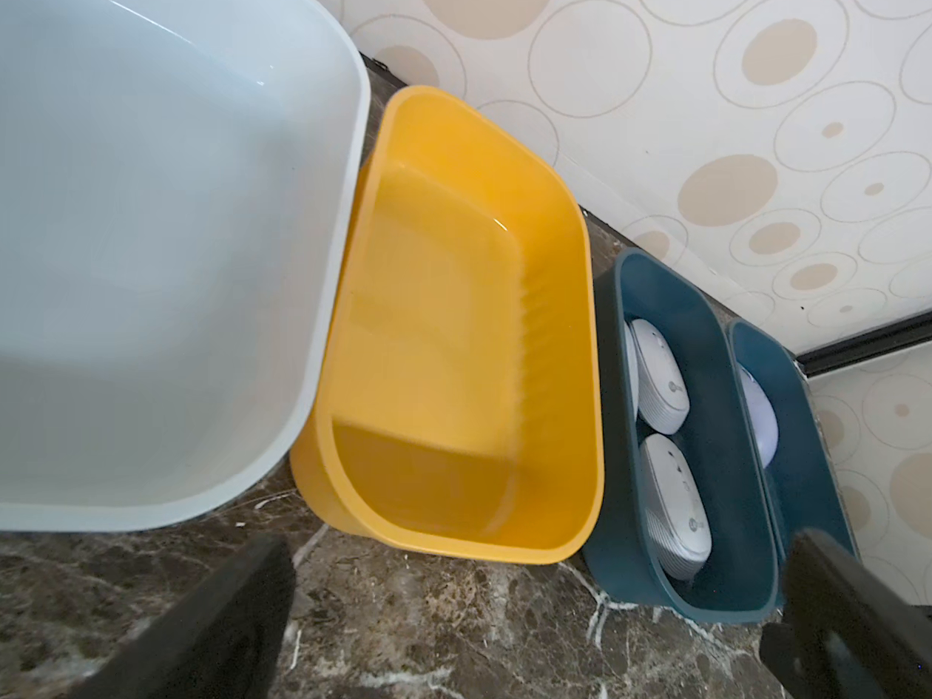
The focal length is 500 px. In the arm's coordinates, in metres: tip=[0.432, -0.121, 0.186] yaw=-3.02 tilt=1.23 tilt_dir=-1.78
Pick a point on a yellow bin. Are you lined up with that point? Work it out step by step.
Yellow bin: pixel (444, 456)
Spot straight below the gripper: (239, 616)
Gap right in the picture ≈ 0.083 m
Gap up in the picture ≈ 0.076 m
Picture right, in the arm's axes = (cos(yaw), sin(yaw)) = (cos(-3.02), sin(-3.02)) = (-0.993, -0.121)
Picture up, in the arm's axes = (-sin(yaw), cos(yaw)) = (0.121, -0.993)
Move = gap right × picture right + gap up × picture up = 0.083 × (-0.993, -0.121) + 0.076 × (0.121, -0.993) = (-0.073, -0.086) m
New position = tip + move = (0.432, -0.121) + (-0.073, -0.086) = (0.359, -0.207) m
Length of the move = √((-0.073)² + (-0.086)²) = 0.113 m
Lined up (within 0.02 m)? 0.113 ≥ 0.02, so no
